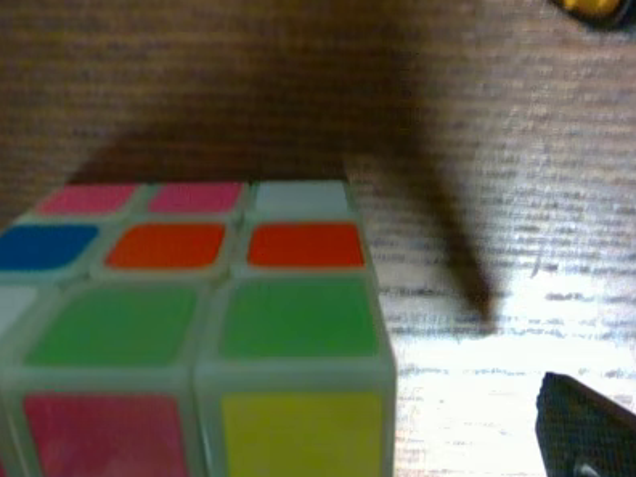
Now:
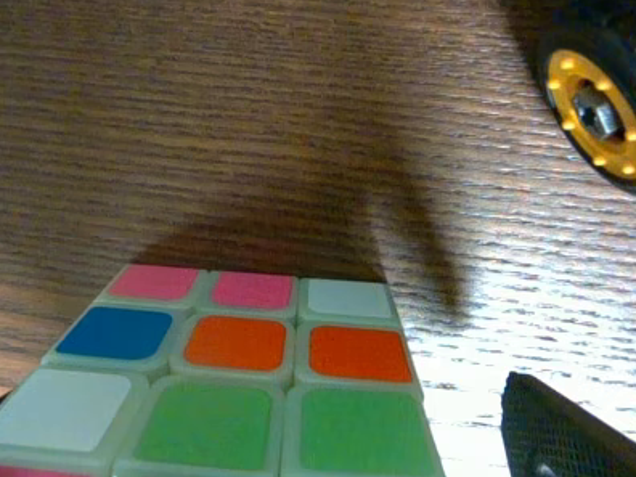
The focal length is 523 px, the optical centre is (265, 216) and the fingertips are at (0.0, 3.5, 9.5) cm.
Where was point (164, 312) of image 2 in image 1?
[91, 225]
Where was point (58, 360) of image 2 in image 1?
out of view
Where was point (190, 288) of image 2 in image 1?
[125, 201]
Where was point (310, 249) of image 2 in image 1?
[263, 153]
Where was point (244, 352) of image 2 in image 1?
[175, 254]
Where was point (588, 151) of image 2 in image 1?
out of view
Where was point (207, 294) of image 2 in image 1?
[144, 205]
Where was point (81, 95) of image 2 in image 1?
out of view
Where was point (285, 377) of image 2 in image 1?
[217, 274]
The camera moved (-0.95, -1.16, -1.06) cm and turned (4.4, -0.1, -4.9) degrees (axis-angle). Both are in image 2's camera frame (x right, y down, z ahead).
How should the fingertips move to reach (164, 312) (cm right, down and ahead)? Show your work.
Same point in image 1: (91, 225)
Lens distortion: small
With the camera's turn undone = (91, 225) rotated by (-4.4, 0.1, 4.9) degrees = (90, 250)
Shift in x = 90 - 164 = -74 px
Pixels from centre = 90 - 265 = -175 px
Depth = (focal length * move right - pixels from centre * move ahead) / shift = (523 * (-0.95) - (-175) * (-1.06)) / (-74) = (-496.85 - 185.5) / (-74) = -682.35 / (-74) = 9.2 cm
Right of the camera = (x - centre x) * depth / focal length = (164 - 265) * 9.2 / 523 = -1.8 cm
Down from the camera = (y - centre y) * depth / focal length = (312 - 216) * 9.2 / 523 = 1.7 cm
Offset = (right, down, depth) - fingertips = (-1.8, 1.7, 9.2) - (0.0, 3.5, 9.5) = (-1.8, -1.8, -0.3) cm
Is that point where the fingertips would close? maybe
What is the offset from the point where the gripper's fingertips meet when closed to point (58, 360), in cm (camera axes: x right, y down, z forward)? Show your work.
Same point in image 1: out of view, so can't triangulate
Estimated depth ~ 7.7 cm
Right of the camera = (x - centre x) * depth / focal length = (58 - 265) * 7.7 / 523 = -3.0 cm
Down from the camera = (y - centre y) * depth / focal length = (360 - 216) * 7.7 / 523 = 2.1 cm
Offset = (right, down, depth) - fingertips = (-3.0, 2.1, 7.7) - (0.0, 3.5, 9.5) = (-3.0, -1.4, -1.8) cm
Is that point where the fingertips would close? no
